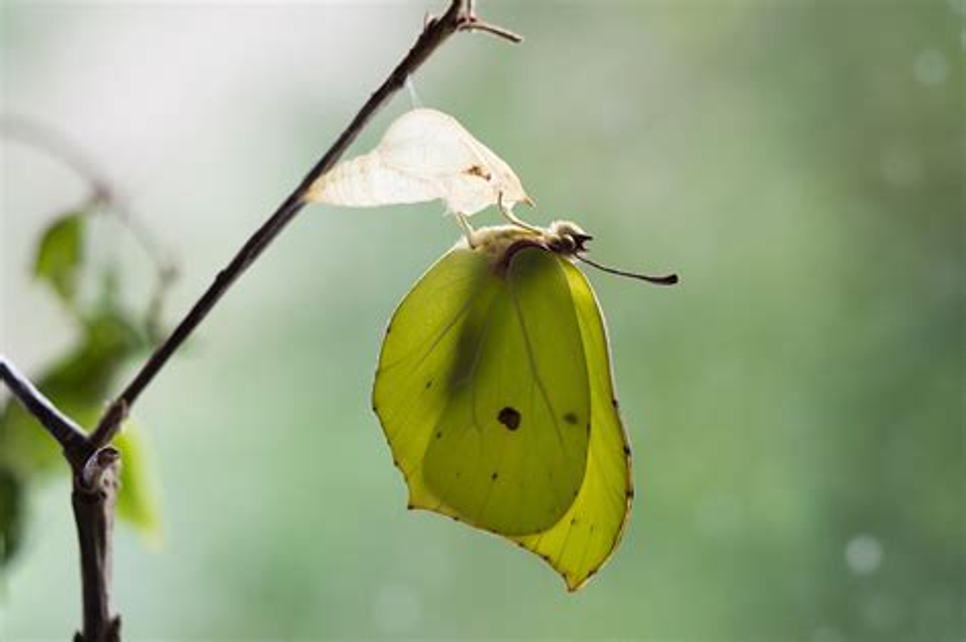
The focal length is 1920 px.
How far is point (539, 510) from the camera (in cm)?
20.9
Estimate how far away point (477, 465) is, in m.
0.211
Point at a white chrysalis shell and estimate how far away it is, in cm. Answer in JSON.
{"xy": [422, 170], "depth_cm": 19.2}
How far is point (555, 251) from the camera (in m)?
0.212
